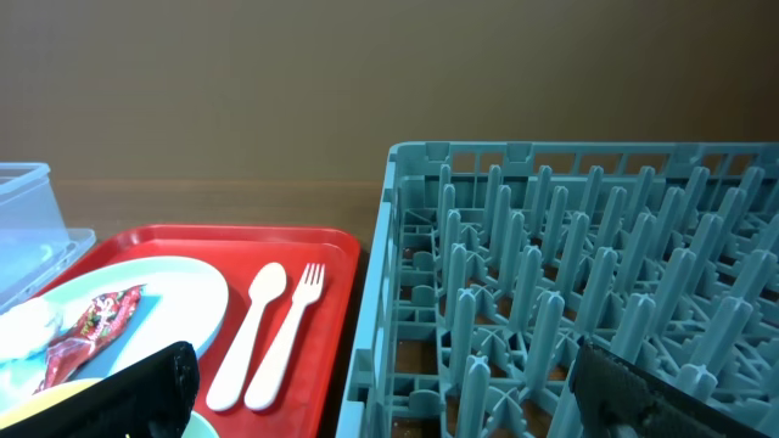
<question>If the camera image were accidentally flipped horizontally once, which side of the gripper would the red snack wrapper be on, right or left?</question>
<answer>right</answer>
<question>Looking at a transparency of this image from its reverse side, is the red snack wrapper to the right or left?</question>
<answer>right</answer>
